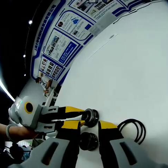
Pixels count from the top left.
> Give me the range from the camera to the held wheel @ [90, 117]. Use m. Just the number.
0.14
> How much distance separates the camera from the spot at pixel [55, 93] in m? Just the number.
2.21
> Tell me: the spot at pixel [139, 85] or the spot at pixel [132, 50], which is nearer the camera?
spot at pixel [139, 85]
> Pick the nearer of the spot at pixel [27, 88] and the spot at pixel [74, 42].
spot at pixel [74, 42]
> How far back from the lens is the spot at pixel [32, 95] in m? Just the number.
3.67
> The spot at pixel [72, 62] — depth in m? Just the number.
2.65
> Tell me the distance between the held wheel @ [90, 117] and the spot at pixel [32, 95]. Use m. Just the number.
4.76
